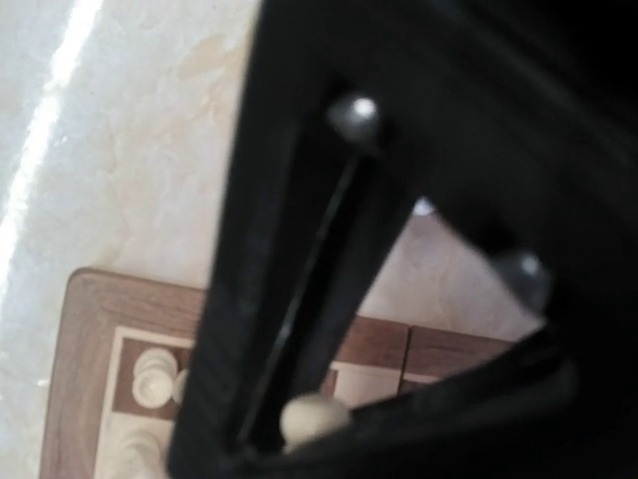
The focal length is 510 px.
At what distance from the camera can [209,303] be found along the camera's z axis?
0.063 metres

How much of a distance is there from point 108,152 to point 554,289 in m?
0.210

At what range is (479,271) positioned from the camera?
25.8 centimetres

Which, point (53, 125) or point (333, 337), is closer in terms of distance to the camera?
point (333, 337)

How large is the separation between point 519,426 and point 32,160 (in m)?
0.221

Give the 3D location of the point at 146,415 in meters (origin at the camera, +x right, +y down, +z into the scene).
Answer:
(-0.067, 0.069, 0.190)

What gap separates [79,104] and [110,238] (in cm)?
6.1

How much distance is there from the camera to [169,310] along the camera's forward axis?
0.636 ft

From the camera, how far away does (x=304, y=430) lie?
0.072 metres

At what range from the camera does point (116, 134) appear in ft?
0.699

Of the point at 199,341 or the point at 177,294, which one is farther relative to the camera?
the point at 177,294

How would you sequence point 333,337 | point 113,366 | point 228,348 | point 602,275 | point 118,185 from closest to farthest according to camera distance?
point 602,275, point 228,348, point 333,337, point 113,366, point 118,185

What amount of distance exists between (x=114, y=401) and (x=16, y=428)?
0.189ft

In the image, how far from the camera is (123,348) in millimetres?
189

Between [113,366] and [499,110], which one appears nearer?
[499,110]

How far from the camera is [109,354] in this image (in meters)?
0.187

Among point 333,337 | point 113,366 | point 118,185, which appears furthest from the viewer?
point 118,185

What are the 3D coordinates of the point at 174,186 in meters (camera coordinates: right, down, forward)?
(-0.061, -0.024, 0.220)

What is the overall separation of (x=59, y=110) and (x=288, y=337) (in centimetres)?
18.1

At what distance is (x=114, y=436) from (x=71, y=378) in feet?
0.094

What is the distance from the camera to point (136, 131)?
21.5 cm

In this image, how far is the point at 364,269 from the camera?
0.085 m

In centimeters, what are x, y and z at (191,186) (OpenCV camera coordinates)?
(-5.4, -2.4, 22.1)
